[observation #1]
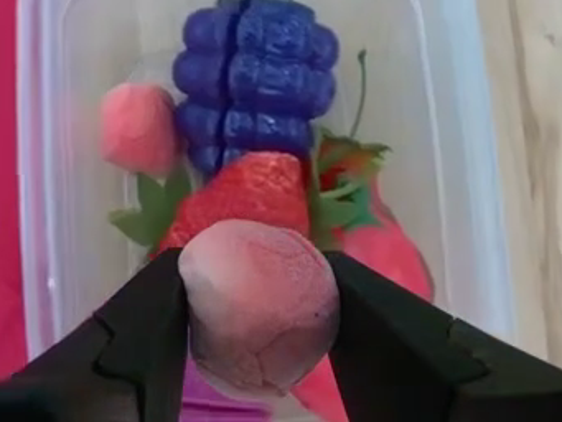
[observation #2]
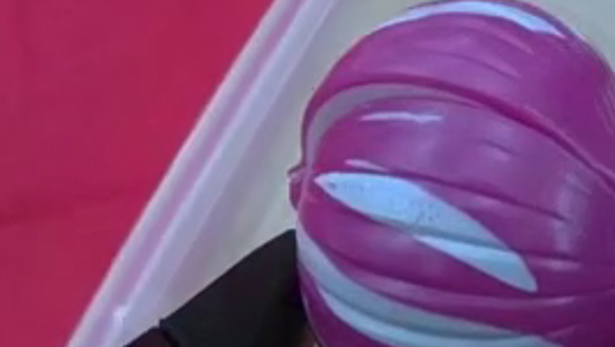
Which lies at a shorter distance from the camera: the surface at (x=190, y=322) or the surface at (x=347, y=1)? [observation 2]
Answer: The surface at (x=190, y=322)
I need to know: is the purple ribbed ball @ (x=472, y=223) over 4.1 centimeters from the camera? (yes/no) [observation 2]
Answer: Yes
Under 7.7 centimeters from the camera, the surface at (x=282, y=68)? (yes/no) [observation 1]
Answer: No
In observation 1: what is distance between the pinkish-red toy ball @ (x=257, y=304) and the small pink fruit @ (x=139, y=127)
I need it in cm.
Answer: Approx. 8.8 centimeters
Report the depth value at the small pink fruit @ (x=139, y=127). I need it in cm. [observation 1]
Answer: Approx. 15.4 centimeters
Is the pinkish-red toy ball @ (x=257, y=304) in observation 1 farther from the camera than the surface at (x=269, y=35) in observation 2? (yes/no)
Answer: No
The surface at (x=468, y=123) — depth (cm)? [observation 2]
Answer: Approx. 7.5 centimeters
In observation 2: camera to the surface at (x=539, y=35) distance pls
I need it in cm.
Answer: Approx. 8.1 centimeters
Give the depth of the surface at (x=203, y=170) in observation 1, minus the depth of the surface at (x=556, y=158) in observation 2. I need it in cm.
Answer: 7.8 centimeters
